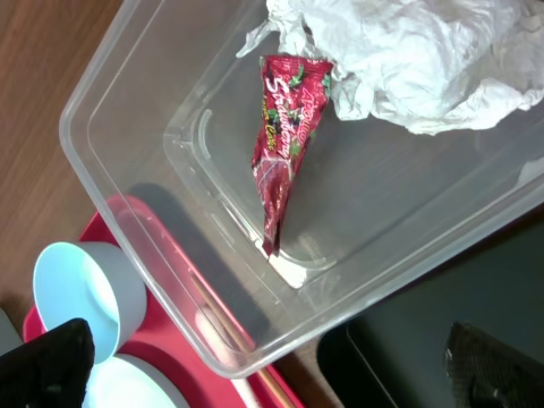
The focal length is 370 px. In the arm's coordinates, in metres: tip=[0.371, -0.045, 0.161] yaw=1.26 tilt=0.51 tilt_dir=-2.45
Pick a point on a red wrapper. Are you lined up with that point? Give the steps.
Red wrapper: at (296, 77)
Where the gripper would land: (378, 220)
Offset right in the picture ≈ -0.049 m
Offset up in the picture ≈ 0.090 m
Picture right, in the arm's axes = (cos(yaw), sin(yaw)) = (cos(1.26), sin(1.26)) = (0.306, 0.952)
Picture up, in the arm's axes = (-sin(yaw), cos(yaw)) = (-0.952, 0.306)
Move = offset right × picture right + offset up × picture up = -0.049 × (0.306, 0.952) + 0.090 × (-0.952, 0.306) = (-0.101, -0.019) m
New position = tip + move = (0.371, -0.045) + (-0.101, -0.019) = (0.270, -0.064) m
Length of the move = √((-0.101)² + (-0.019)²) = 0.103 m
Lined up (within 0.02 m)? 0.103 ≥ 0.02, so no
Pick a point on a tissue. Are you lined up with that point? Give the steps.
Tissue: at (444, 61)
Where the gripper would land: (378, 220)
Offset right in the picture ≈ 0.035 m
Offset up in the picture ≈ 0.085 m
Picture right, in the arm's axes = (cos(yaw), sin(yaw)) = (cos(1.26), sin(1.26)) = (0.306, 0.952)
Picture up, in the arm's axes = (-sin(yaw), cos(yaw)) = (-0.952, 0.306)
Move = offset right × picture right + offset up × picture up = 0.035 × (0.306, 0.952) + 0.085 × (-0.952, 0.306) = (-0.070, 0.059) m
New position = tip + move = (0.371, -0.045) + (-0.070, 0.059) = (0.301, 0.014) m
Length of the move = √((-0.070)² + 0.059²) = 0.092 m
Lined up (within 0.02 m)? 0.092 ≥ 0.02, so no
